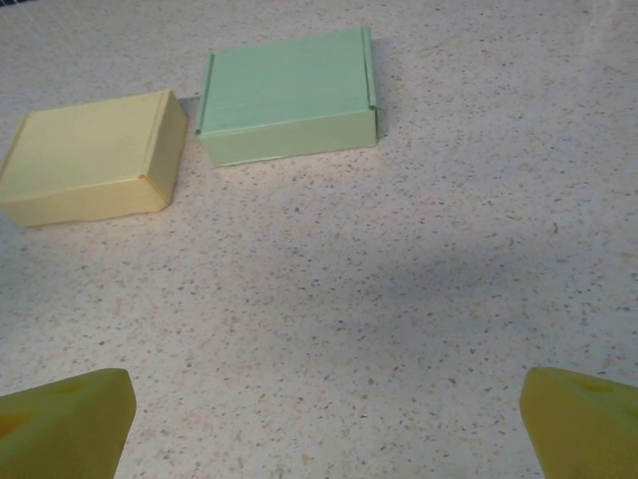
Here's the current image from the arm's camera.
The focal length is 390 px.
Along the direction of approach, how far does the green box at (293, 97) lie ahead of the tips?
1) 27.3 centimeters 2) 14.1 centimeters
1) 27.3 centimeters
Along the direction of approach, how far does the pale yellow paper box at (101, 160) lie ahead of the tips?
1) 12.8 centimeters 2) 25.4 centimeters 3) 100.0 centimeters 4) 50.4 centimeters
2) 25.4 centimeters
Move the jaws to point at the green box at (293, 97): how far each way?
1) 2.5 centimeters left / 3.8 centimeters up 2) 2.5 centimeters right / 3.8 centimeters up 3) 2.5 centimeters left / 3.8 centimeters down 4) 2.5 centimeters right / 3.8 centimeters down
1) 2.5 centimeters left / 3.8 centimeters up
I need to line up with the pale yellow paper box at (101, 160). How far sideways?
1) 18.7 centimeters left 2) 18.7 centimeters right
1) 18.7 centimeters left
